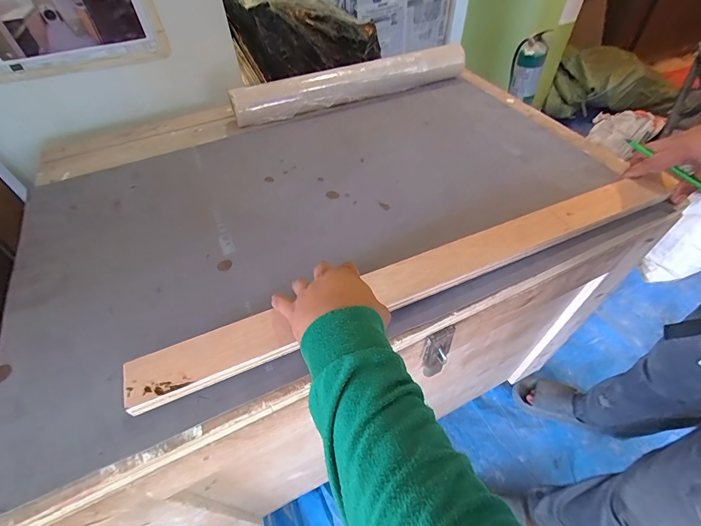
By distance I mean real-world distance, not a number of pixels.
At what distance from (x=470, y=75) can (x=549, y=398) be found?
0.925m

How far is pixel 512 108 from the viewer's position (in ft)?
2.429

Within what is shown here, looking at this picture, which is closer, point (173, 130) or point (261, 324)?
point (261, 324)

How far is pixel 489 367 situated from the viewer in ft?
2.587

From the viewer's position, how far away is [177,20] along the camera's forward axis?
2.317ft

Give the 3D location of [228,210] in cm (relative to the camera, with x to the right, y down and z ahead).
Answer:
(-19.5, -8.4, 56.2)

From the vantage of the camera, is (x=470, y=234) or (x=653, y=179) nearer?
(x=470, y=234)

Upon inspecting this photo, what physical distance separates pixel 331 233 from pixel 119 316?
294 mm

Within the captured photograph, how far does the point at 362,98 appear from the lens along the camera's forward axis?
0.763m

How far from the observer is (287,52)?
817mm

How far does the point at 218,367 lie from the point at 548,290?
0.457 metres

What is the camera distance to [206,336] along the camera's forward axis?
0.377 metres

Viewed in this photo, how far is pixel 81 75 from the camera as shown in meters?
0.719

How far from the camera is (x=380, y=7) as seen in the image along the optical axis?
216.9 centimetres

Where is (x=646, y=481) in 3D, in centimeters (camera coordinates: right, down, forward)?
(43.5, 32.0, 51.4)

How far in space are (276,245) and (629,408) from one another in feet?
3.082

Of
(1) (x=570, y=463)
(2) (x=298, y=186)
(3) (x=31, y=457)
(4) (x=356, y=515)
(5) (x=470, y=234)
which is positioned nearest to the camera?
(4) (x=356, y=515)

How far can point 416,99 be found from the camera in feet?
2.510

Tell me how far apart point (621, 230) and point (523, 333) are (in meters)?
0.282

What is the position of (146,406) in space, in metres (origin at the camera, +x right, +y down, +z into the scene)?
(-0.199, 0.140, 0.341)

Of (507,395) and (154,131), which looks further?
(507,395)

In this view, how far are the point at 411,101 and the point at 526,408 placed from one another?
0.947 meters

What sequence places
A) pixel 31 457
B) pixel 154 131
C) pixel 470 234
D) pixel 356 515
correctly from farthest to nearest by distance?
pixel 154 131
pixel 470 234
pixel 31 457
pixel 356 515
